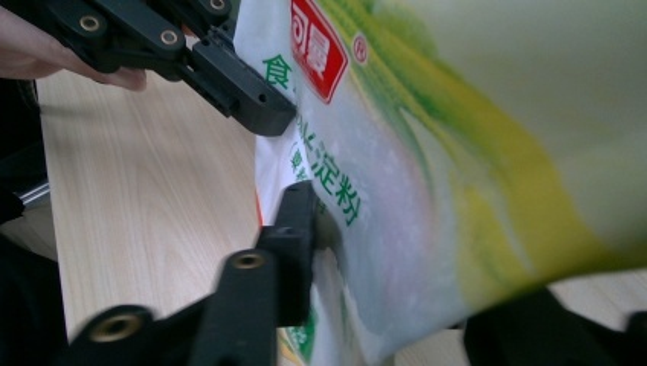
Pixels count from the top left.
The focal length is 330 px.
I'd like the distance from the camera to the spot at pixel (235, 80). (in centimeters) Estimated at 12.4 centimeters.
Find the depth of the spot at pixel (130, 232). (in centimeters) 22.4 centimeters from the camera.
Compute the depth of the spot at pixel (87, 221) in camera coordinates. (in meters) I'd say 0.235 meters.
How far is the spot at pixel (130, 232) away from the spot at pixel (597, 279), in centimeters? It's about 27.1 centimeters.
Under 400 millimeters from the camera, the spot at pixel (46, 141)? yes
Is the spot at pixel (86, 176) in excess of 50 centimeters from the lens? no
